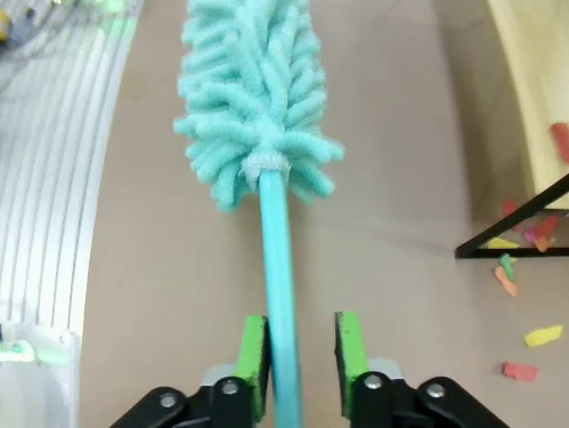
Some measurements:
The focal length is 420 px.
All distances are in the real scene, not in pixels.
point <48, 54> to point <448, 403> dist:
859 millimeters.
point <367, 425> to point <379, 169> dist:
356 millimeters.
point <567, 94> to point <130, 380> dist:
479 millimeters.
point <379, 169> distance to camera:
422 millimeters.
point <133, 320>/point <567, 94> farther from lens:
Point <133, 320>.
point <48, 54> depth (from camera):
686 millimeters.
